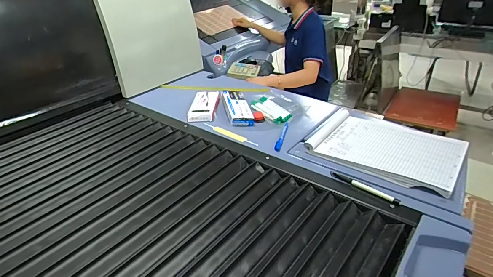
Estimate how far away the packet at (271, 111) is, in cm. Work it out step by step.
Edges: (255, 100), (287, 121)
Real size ≈ 11.8 cm
Size in the image = √((287 − 255)² + (121 − 100)²) = 38 px
Focal length ≈ 320 px
Depth = focal length × real size / size in the image = 320 × 11.8 / 38 = 99.4 cm
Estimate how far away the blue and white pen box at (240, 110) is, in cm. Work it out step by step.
Edges: (232, 91), (243, 126)
Real size ≈ 11.4 cm
Size in the image = √((243 − 232)² + (126 − 91)²) = 37 px
Depth = focal length × real size / size in the image = 320 × 11.4 / 37 = 98.6 cm
